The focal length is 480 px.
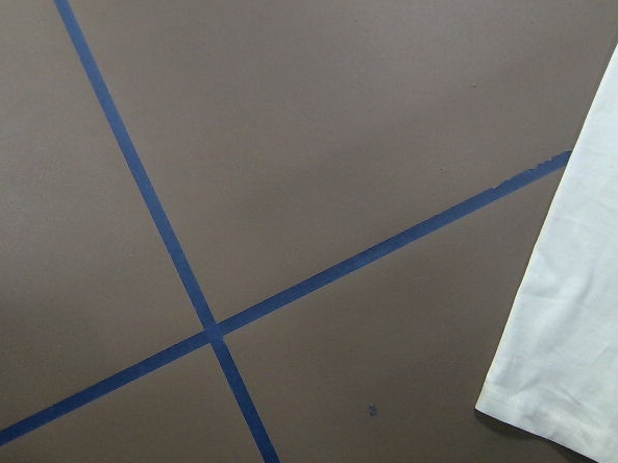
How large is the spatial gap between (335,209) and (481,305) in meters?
0.13

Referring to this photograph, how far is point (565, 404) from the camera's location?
1.106 feet

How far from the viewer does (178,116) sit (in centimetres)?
37.0

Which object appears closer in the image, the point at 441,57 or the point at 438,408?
the point at 438,408

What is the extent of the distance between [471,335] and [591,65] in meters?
0.23

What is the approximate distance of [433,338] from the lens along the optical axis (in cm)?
34.6

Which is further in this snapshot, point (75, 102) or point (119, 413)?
point (75, 102)

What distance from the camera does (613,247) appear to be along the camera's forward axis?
35.1 cm

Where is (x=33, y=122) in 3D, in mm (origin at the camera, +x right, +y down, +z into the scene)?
(-211, -83, 371)

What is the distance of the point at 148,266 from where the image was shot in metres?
0.36

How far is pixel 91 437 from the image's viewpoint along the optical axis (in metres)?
0.34

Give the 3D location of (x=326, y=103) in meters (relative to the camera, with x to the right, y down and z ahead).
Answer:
(0.013, -0.097, 0.369)

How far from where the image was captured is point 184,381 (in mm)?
345

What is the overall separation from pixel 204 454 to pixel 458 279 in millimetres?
218

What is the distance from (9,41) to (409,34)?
31.1 cm

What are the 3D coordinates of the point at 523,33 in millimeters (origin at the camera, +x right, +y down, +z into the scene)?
(165, -151, 373)

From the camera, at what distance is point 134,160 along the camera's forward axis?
0.37 m

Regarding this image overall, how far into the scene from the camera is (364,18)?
37.7cm

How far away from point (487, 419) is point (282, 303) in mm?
165

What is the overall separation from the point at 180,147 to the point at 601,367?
0.34 metres
